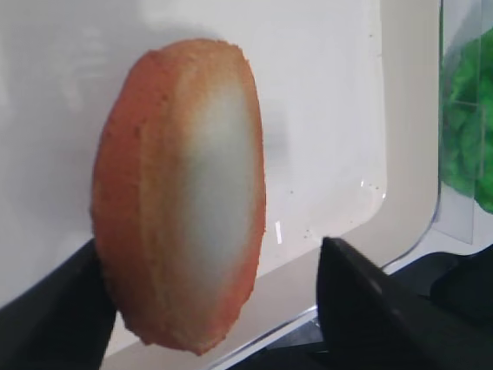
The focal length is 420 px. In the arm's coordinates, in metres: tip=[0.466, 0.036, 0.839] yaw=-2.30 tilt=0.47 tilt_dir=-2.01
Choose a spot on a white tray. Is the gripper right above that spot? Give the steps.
White tray: pixel (39, 43)
Going straight down, the gripper lands at: (219, 253)
Error right in the image ≈ -0.036 m
Error up in the image ≈ 0.057 m
Image right, in the arm's axes = (cos(yaw), sin(yaw)) = (cos(-2.30), sin(-2.30)) = (-0.666, -0.746)
Image up, in the arm's axes = (-sin(yaw), cos(yaw)) = (0.746, -0.666)
Move = error right * image right + error up * image up = -0.036 * (-0.666, -0.746) + 0.057 * (0.746, -0.666) = (0.066, -0.011) m
Goal = tip + move = (0.466, 0.036) + (0.066, -0.011) = (0.532, 0.025) m
Distance to move = sqrt(0.066^2 + (-0.011)^2) = 0.067 m
Lined up (within 0.02 m)? 0.067 >= 0.02, so no
